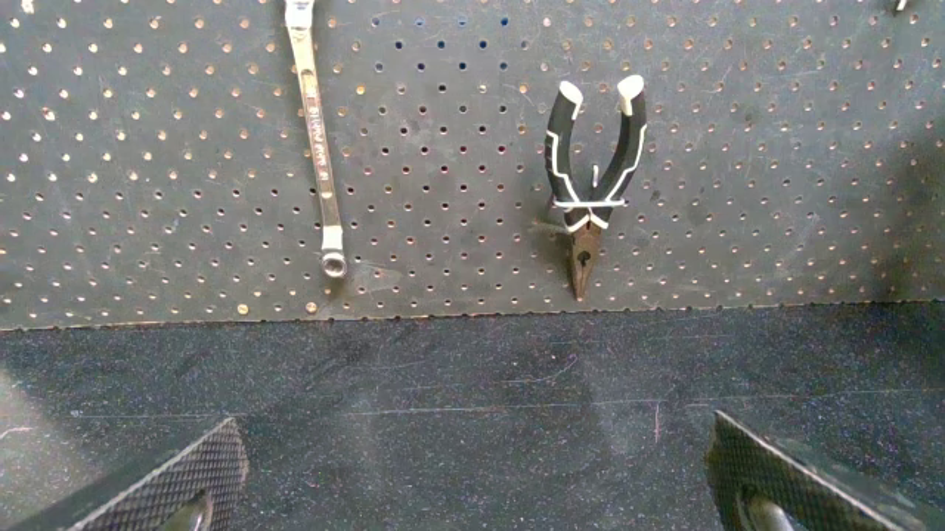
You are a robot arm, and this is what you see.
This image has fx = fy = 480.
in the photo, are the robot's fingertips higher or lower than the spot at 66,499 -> higher
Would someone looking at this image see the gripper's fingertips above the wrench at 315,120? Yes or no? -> no
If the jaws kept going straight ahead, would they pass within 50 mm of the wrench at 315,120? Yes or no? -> no
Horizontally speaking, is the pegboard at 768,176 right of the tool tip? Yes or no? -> yes
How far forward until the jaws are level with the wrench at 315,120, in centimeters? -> around 22.6 cm
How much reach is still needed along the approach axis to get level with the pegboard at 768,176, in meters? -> around 0.274 m
